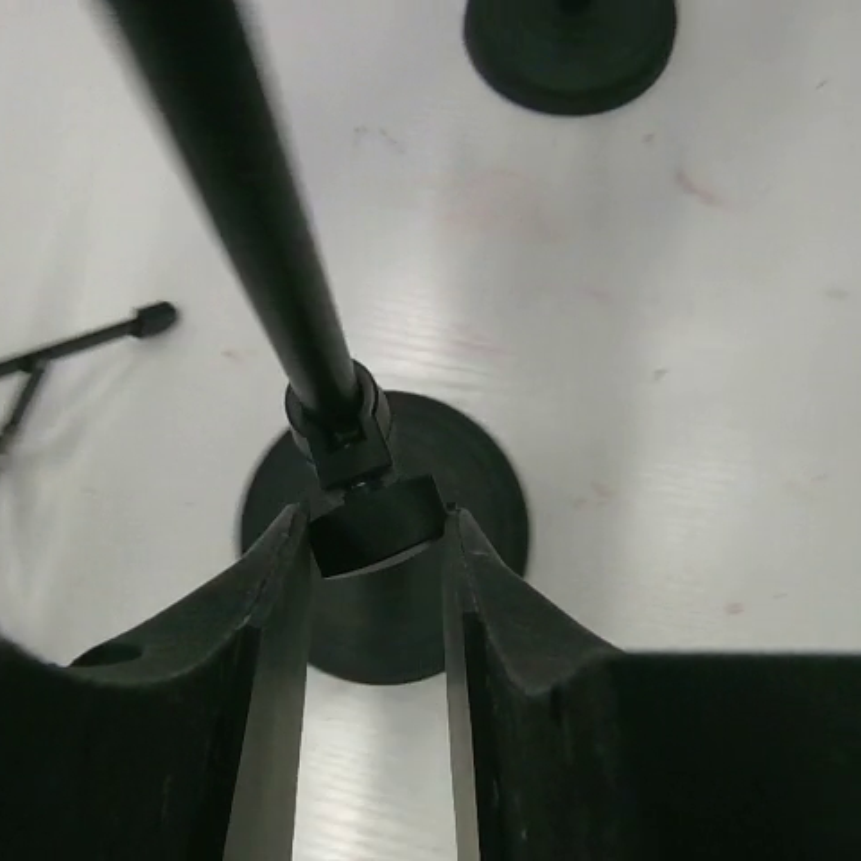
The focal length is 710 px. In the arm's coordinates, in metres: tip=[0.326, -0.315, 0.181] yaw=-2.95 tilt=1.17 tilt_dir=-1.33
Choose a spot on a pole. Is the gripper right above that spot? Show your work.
Pole: pixel (189, 45)
Where the gripper would land: (445, 590)
Gap right in the picture ≈ -0.001 m
Gap up in the picture ≈ 0.028 m
Picture right, in the arm's axes = (cos(yaw), sin(yaw)) = (cos(-2.95), sin(-2.95)) = (-0.982, -0.190)
Picture up, in the arm's axes = (-sin(yaw), cos(yaw)) = (0.190, -0.982)
Move = gap right × picture right + gap up × picture up = -0.001 × (-0.982, -0.190) + 0.028 × (0.190, -0.982) = (0.006, -0.027) m
Goal = tip + move = (0.326, -0.315) + (0.006, -0.027) = (0.332, -0.342) m
Distance to move = √(0.006² + (-0.027)²) = 0.028 m
Lined up (within 0.02 m)? 0.028 ≥ 0.02, so no
